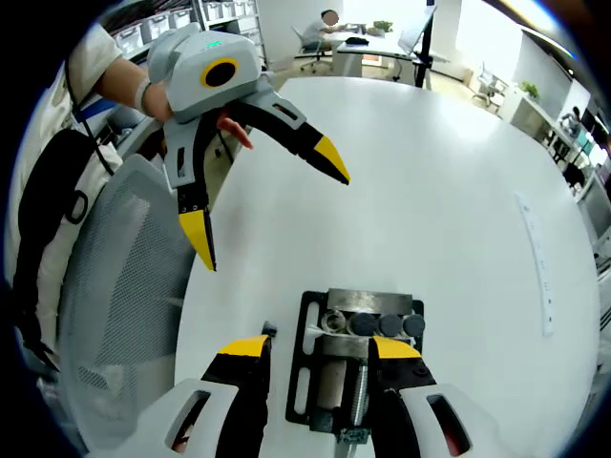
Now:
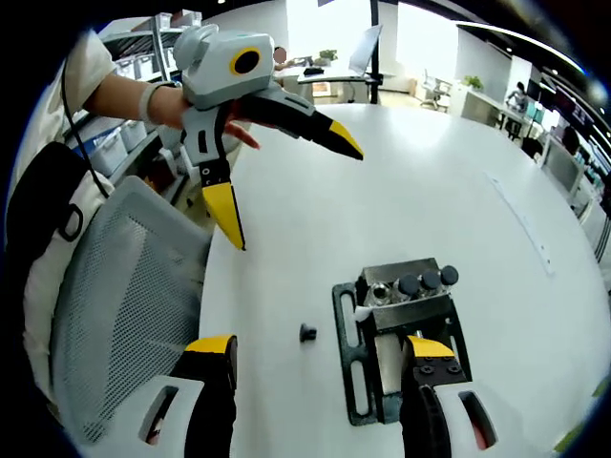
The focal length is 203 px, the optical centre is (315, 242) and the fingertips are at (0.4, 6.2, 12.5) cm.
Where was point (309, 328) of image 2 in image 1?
[270, 327]
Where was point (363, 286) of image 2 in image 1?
[324, 306]
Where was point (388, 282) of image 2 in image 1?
[347, 311]
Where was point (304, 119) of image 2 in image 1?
[290, 131]
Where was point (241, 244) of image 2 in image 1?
[211, 266]
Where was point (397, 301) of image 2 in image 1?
[349, 334]
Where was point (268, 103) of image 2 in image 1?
[255, 110]
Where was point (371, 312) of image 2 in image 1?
[322, 336]
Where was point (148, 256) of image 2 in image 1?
[149, 225]
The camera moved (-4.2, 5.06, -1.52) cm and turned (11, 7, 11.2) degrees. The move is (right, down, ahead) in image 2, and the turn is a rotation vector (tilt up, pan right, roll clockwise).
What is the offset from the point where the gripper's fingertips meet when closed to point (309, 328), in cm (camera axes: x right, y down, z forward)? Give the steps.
In image 1: (270, 327)
Lens distortion: small
With the camera's turn undone = (270, 327) rotated by (-11, -7, -11.2) degrees = (261, 392)
Disparity in y = 392 - 328 = 64 px
Pixels from centre = 392 - 242 = 150 px
Depth = (focal length * move down - pixels from centre * move ahead) / disparity = (203 * 5.06 - 150 * (-1.52)) / 64 = (1027.18 - (-228)) / 64 = 1255.18 / 64 = 19.6 cm
Right of the camera ≈ -0.6 cm
Down from the camera ≈ 8.9 cm
From the fingertips = (right, down, depth) - fingertips = (-0.6, 8.9, 19.6) - (0.4, 6.2, 12.5) = (-1.0, 2.7, 7.1) cm
Is that point where the fingertips would close? no
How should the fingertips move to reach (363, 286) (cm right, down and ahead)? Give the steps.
In image 1: (324, 306)
Lens distortion: small
With the camera's turn undone = (324, 306) rotated by (-11, -7, -11.2) degrees = (316, 351)
Disparity in y = 351 - 286 = 65 px
Pixels from centre = 351 - 242 = 109 px
Depth = (focal length * move down - pixels from centre * move ahead) / disparity = (203 * 5.06 - 109 * (-1.52)) / 65 = (1027.18 - (-165.68)) / 65 = 1192.86 / 65 = 18.4 cm
Right of the camera ≈ 4.5 cm
Down from the camera ≈ 4.2 cm
From the fingertips = (right, down, depth) - fingertips = (4.5, 4.2, 18.4) - (0.4, 6.2, 12.5) = (4.1, -2.0, 5.9) cm
Is that point where the fingertips would close? no
